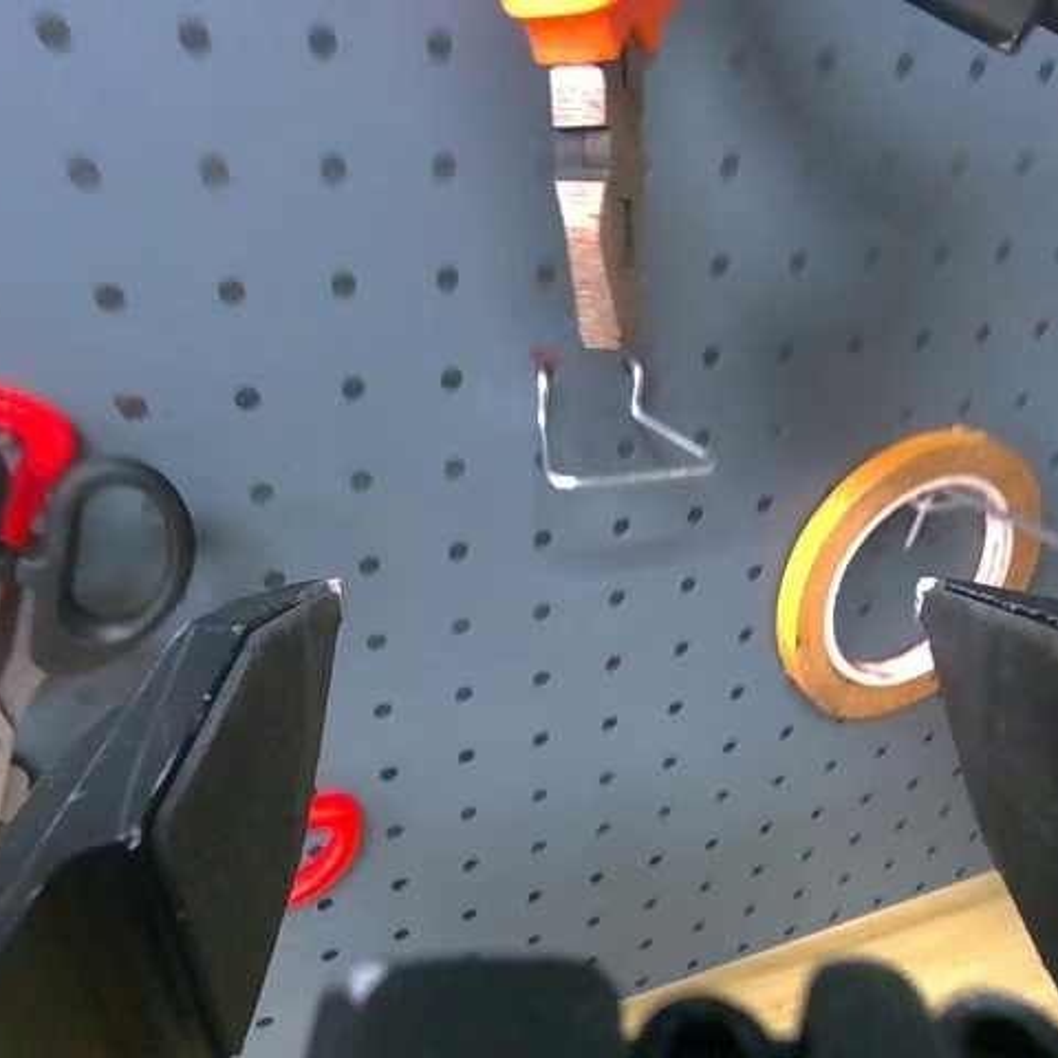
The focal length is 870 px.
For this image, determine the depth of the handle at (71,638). 0.191m.
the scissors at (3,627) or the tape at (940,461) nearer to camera The scissors.
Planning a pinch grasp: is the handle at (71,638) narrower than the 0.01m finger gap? No.
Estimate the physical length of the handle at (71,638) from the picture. 0.053m.
